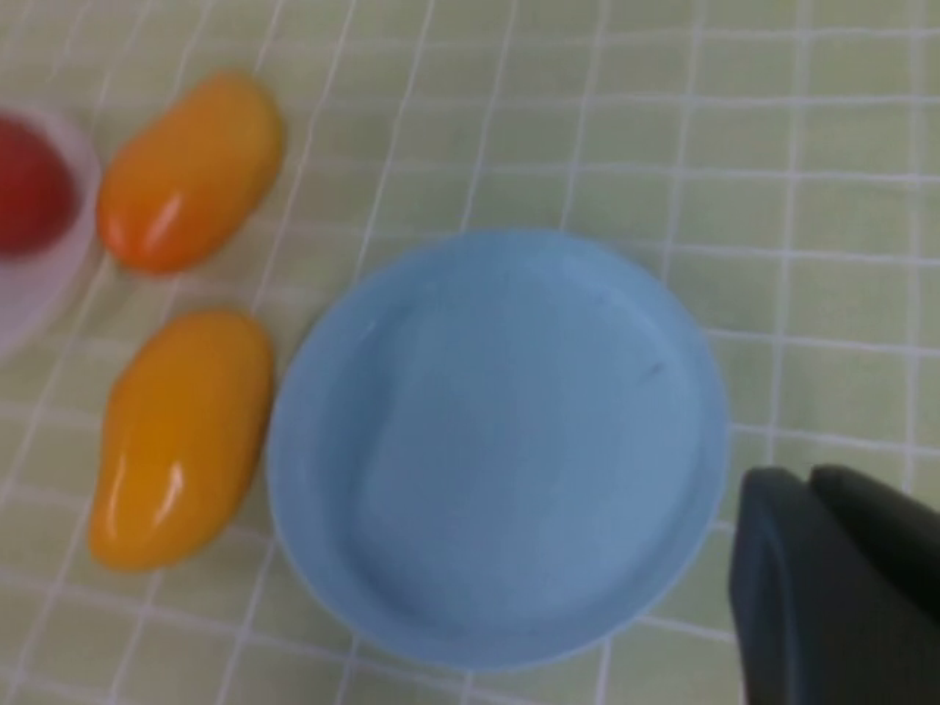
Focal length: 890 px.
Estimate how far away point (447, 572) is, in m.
0.365
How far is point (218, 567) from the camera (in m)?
0.399
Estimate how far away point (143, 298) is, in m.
0.474
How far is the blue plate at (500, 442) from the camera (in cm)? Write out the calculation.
Actual size ≈ 19.0 cm
Edges: (268, 450), (727, 450)
Size in pixels = 727 - 268 = 459 px
Depth = focal length * actual size / size in pixels = 890 * 19.0 / 459 = 36.8 cm
